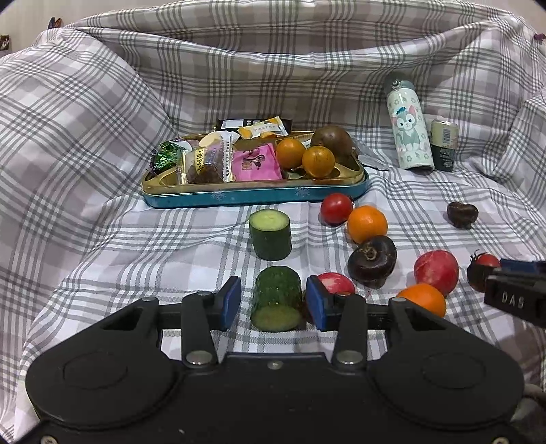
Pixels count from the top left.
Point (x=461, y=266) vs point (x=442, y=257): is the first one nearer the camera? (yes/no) no
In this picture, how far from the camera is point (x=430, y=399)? 39 millimetres
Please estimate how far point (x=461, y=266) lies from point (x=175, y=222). 324 millimetres
